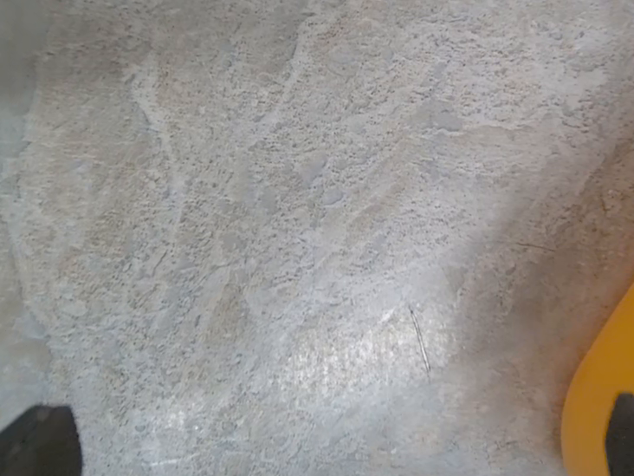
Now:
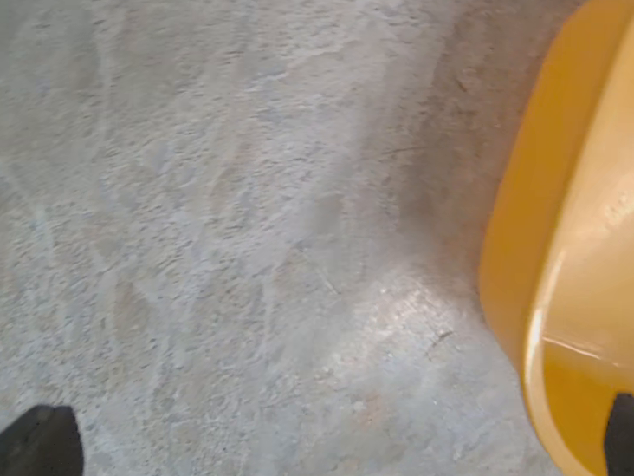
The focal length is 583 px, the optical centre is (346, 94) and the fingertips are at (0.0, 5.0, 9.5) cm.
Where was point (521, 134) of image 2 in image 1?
out of view
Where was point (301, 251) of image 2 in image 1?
[411, 313]
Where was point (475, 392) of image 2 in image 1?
out of view
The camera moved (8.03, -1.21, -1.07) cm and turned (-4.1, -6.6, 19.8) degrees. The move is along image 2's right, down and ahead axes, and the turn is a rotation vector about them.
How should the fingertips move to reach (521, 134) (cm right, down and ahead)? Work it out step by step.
Match in image 1: out of view, so can't triangulate
Depth by eye ≈ 20.7 cm
Right of the camera = (x − centre x) × depth / focal length = (521 − 346) × 20.7 / 583 = 6.2 cm
Down from the camera = (y − centre y) × depth / focal length = (134 − 94) × 20.7 / 583 = 1.4 cm
Offset = (right, down, depth) − fingertips = (6.2, 1.4, 20.7) − (0.0, 5.0, 9.5) = (6.2, -3.6, 11.2) cm
Would the fingertips close on that exact spot? no
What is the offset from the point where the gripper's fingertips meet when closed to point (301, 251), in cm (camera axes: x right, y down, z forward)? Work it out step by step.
Match in image 1: (411, 313)
Lens distortion: small
Without the rotation = (411, 313) rotated by (4.1, 6.6, -19.8) degrees = (541, 226)
Shift in x = 541 − 301 = 240 px
Pixels from centre = 541 − 346 = 195 px
Depth = (focal length × move right − pixels from centre × move ahead) / shift = (583 × 8.03 − 195 × (-1.07)) / 240 = (4681.49 − (-208.65)) / 240 = 4890.14 / 240 = 20.4 cm
Right of the camera ≈ -1.6 cm
Down from the camera ≈ 5.1 cm
Offset = (right, down, depth) − fingertips = (-1.6, 5.1, 20.4) − (0.0, 5.0, 9.5) = (-1.6, 0.1, 10.9) cm
Would the fingertips close on that exact spot? no
